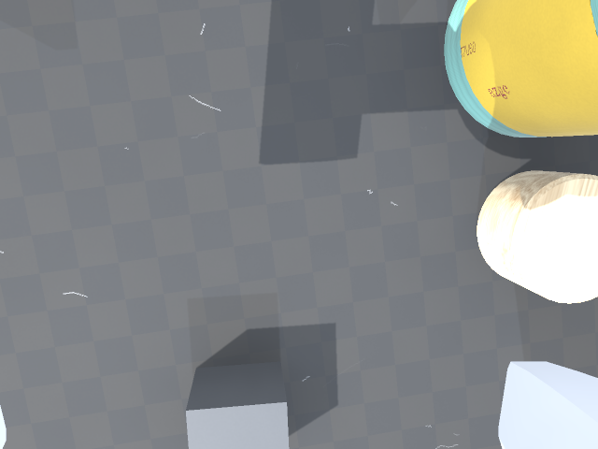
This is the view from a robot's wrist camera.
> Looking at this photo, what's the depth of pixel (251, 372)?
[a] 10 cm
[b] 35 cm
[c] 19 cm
c
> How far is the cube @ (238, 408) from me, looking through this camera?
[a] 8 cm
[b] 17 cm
b
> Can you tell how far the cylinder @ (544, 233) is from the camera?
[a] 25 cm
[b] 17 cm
b
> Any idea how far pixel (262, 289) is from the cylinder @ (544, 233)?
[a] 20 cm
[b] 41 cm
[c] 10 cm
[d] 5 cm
c
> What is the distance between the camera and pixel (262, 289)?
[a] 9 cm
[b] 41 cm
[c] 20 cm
c
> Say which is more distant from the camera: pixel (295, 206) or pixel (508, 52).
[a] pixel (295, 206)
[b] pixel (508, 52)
a
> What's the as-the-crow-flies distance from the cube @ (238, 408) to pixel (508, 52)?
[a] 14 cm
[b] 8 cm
a
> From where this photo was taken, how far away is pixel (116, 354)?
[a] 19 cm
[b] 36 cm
a
